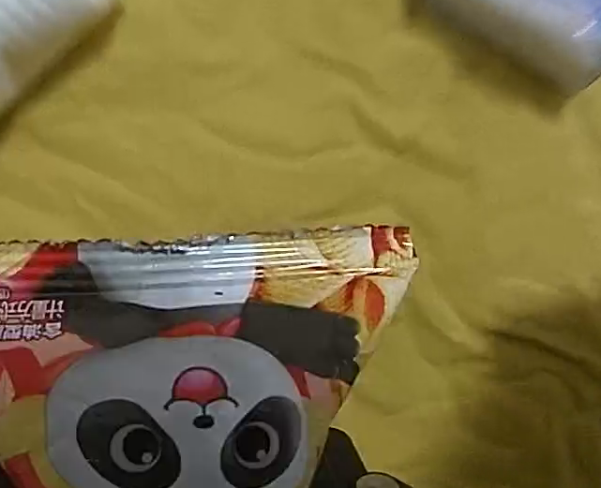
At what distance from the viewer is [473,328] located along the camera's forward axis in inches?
7.39

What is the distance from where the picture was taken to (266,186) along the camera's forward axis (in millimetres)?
174

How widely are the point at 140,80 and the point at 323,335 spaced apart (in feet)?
0.404

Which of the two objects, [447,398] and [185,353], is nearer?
[185,353]

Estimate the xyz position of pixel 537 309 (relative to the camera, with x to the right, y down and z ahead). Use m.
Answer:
(0.086, 0.023, 0.194)

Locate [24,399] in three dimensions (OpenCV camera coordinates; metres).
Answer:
(-0.034, 0.020, 0.065)

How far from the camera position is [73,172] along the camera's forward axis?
0.160m

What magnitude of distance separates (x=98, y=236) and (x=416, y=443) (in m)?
0.125

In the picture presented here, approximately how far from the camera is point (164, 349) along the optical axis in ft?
0.219

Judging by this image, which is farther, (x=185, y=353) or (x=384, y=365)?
(x=384, y=365)

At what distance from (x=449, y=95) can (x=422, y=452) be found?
0.119 m

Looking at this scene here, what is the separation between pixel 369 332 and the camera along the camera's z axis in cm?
7.5

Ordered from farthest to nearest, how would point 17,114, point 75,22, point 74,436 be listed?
point 17,114, point 75,22, point 74,436

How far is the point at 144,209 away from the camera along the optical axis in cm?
16.5

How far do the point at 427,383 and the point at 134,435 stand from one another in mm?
135

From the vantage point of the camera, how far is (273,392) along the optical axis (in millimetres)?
71

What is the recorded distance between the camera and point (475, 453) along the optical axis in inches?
7.62
